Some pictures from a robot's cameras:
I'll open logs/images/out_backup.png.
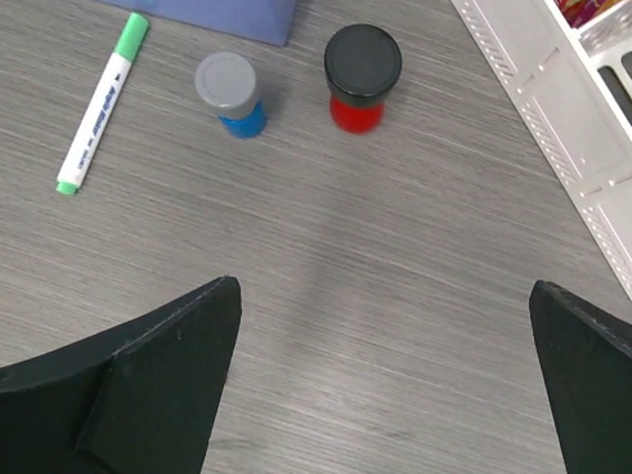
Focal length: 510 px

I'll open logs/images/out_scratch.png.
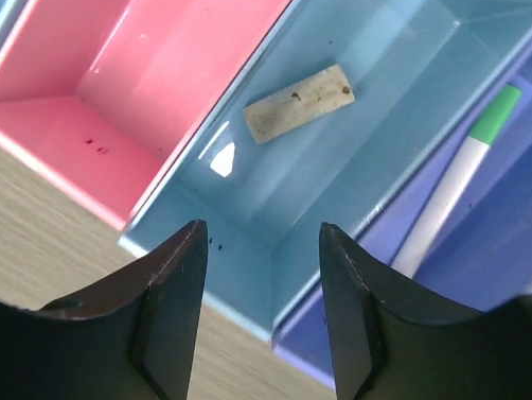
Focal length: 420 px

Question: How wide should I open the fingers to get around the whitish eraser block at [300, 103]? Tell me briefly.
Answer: The whitish eraser block at [300, 103]: about 2.0 centimetres.

